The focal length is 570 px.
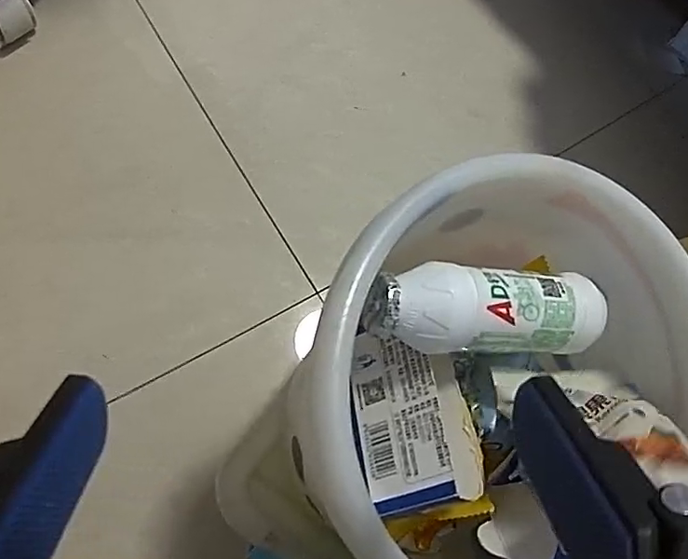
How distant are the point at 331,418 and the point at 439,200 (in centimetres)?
8.7

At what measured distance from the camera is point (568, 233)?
250 millimetres

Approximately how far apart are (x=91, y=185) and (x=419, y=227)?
0.393 m

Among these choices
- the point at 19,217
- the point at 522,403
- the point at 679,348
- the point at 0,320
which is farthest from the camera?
the point at 19,217

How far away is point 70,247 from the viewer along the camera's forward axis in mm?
473

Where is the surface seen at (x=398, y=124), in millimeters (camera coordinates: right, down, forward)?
(60, -165, 595)

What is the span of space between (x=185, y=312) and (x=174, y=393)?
7.1cm

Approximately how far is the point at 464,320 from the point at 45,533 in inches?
6.67

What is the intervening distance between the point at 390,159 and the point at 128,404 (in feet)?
1.138

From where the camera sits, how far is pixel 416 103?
61.1cm

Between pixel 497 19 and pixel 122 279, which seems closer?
pixel 122 279

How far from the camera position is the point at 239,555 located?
0.420 metres

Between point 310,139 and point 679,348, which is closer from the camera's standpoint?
point 679,348

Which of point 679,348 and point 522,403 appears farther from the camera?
point 679,348

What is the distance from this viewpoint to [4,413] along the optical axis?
0.412 m

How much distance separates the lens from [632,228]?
23.0 cm

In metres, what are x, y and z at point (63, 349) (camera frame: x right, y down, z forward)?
(-0.236, 0.063, 0.443)

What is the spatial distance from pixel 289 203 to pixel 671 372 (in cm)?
38.1

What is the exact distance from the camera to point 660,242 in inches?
8.88

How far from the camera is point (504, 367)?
0.254m

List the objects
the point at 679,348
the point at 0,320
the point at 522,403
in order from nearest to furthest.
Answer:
1. the point at 522,403
2. the point at 679,348
3. the point at 0,320

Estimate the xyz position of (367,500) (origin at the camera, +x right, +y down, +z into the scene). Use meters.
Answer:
(0.007, 0.065, 0.160)

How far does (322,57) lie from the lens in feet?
1.989
